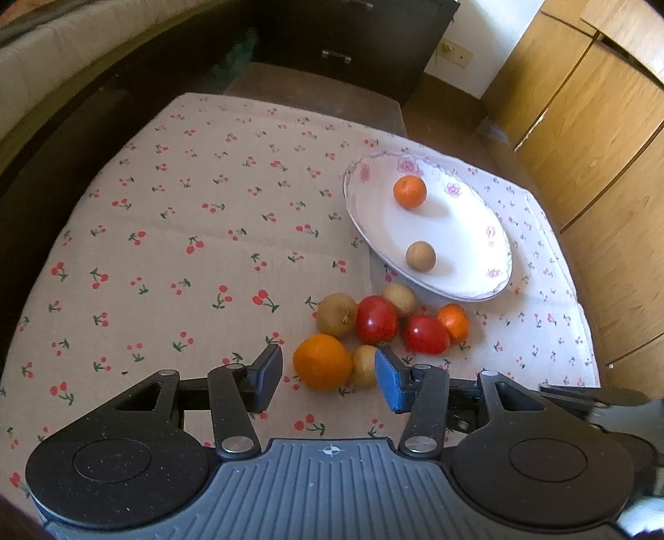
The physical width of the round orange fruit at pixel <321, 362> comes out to 1.3 inches.
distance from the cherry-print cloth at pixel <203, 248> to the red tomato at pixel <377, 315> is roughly 5.2 inches
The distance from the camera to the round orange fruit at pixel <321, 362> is 6.9 inches.
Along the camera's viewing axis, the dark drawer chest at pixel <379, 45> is 28.1 inches out.
